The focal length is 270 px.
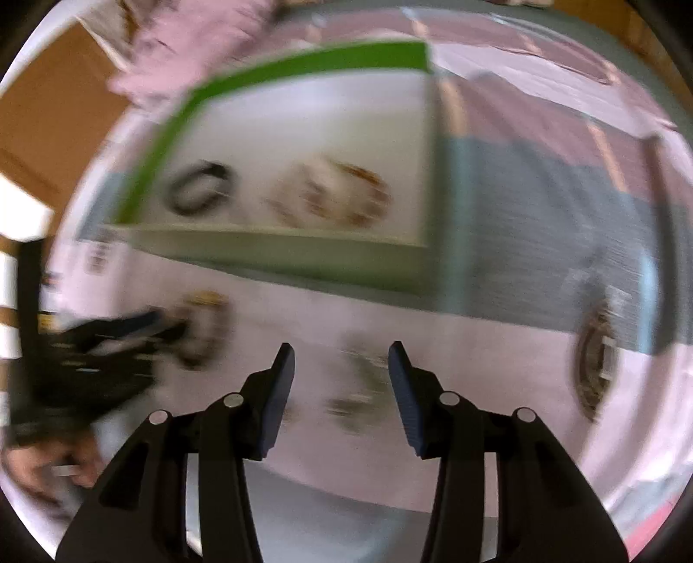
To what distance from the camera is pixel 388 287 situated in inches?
6.39

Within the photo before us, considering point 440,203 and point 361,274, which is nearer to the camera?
point 361,274

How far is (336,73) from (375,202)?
152mm

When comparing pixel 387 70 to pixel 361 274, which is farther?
pixel 387 70

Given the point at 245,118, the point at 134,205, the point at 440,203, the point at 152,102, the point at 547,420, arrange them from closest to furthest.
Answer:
1. the point at 547,420
2. the point at 440,203
3. the point at 134,205
4. the point at 245,118
5. the point at 152,102

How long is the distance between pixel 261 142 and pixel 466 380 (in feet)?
0.929

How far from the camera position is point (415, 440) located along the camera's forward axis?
0.069m

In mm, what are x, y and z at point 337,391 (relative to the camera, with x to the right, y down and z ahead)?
(-3, 68, 157)

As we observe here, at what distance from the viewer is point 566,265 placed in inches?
5.51

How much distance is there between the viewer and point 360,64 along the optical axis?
190mm

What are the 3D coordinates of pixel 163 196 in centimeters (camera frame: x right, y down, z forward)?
(-20.3, -9.7, 24.2)

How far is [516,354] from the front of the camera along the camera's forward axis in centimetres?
13.6

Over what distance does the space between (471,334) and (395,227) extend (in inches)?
3.47

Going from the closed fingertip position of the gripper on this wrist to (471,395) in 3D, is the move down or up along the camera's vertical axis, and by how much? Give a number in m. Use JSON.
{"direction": "down", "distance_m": 0.032}

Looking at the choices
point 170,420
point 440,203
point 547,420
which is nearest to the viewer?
point 170,420

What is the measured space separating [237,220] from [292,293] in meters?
0.092

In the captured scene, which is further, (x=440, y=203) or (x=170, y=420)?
(x=440, y=203)

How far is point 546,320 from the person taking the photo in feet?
0.446

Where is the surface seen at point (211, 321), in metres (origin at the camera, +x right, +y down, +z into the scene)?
(-0.106, 0.032, 0.196)

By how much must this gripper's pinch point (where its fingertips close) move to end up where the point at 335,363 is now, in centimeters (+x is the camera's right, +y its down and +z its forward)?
(-0.6, 1.5, 3.4)

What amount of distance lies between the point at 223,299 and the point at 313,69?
0.236m

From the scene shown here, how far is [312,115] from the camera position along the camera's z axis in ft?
0.795

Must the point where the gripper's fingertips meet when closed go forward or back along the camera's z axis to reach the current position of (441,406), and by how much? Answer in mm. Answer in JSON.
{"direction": "back", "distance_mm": 57}

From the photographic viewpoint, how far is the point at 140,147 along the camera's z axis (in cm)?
35.8

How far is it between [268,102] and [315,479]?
366 millimetres

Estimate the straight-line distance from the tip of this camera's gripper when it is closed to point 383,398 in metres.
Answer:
0.046

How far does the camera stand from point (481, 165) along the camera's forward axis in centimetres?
17.9
